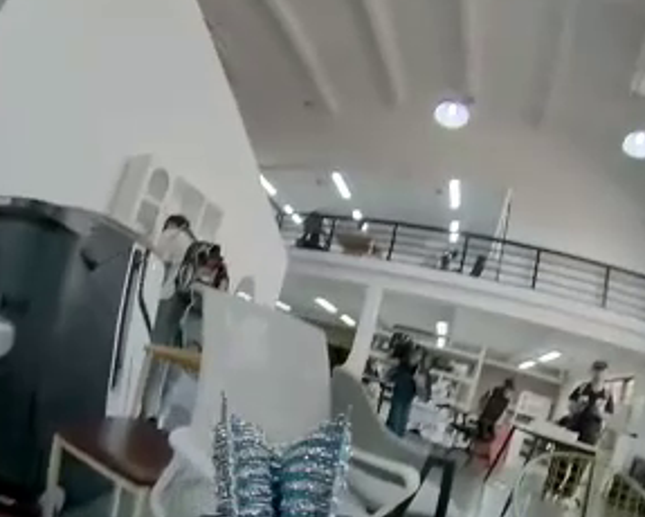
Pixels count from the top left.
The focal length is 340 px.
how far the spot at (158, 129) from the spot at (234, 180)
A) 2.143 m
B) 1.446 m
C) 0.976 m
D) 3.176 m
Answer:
C) 0.976 m
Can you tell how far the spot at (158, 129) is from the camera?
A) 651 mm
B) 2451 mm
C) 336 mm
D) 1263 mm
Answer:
B) 2451 mm
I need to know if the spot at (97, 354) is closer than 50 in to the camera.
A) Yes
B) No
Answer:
A) Yes
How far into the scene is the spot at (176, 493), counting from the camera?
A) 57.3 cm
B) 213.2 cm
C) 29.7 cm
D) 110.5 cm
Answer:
A) 57.3 cm
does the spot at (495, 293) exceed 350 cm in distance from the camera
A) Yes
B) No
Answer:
A) Yes
